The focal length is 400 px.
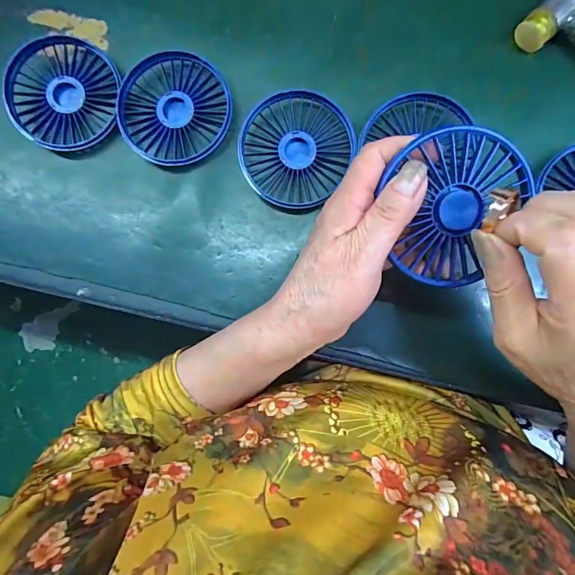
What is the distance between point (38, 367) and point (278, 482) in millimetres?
1056

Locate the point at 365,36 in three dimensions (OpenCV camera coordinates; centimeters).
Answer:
(6.3, -20.5, 33.0)

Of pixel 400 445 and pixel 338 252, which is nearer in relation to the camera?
pixel 338 252

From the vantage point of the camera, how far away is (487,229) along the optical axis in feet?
0.659

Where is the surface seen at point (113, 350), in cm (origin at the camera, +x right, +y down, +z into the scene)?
(-44.4, 16.2, 103.4)

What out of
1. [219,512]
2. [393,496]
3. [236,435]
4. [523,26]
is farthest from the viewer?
[523,26]

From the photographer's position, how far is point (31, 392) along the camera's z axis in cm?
102.9

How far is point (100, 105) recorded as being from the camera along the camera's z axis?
33.0cm

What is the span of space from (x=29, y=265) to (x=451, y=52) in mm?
385

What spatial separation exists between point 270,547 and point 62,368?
1038 mm

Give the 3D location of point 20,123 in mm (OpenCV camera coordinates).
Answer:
(-212, -130, 321)

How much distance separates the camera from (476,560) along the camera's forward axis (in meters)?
0.183

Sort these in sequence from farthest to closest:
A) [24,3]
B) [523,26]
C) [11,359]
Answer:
1. [11,359]
2. [24,3]
3. [523,26]

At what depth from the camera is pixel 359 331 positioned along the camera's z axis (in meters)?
0.320

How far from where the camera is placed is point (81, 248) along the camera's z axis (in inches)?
13.09

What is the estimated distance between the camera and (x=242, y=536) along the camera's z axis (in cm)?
17.9

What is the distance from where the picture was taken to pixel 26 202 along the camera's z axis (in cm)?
33.6

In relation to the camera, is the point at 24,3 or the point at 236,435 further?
the point at 24,3

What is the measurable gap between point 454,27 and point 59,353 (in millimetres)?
1076

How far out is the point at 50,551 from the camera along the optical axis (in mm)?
185

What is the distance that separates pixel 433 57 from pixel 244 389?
0.300 meters

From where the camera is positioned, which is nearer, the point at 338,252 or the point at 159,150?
the point at 338,252

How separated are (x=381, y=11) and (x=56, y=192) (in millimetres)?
306
